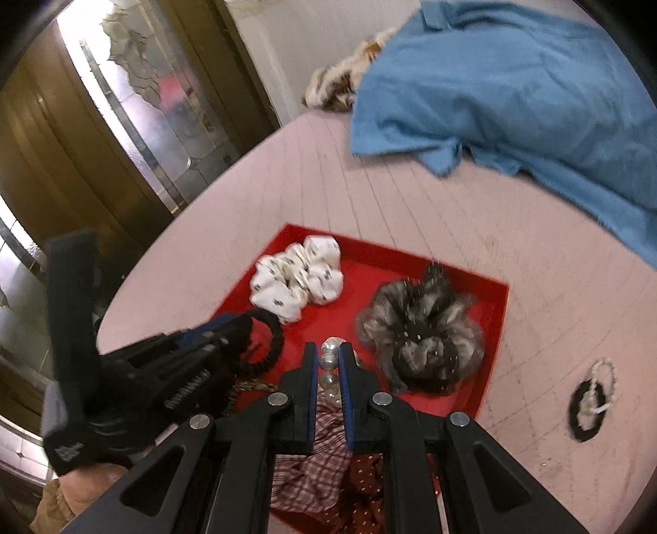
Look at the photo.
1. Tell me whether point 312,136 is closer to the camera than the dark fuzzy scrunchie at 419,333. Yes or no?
No
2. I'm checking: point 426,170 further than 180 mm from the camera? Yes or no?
Yes
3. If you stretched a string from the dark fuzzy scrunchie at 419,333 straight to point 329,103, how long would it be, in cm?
60.6 cm
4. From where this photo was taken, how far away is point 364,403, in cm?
8.1 cm
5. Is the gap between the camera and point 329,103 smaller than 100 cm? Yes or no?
Yes
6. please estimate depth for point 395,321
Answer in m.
0.177 m
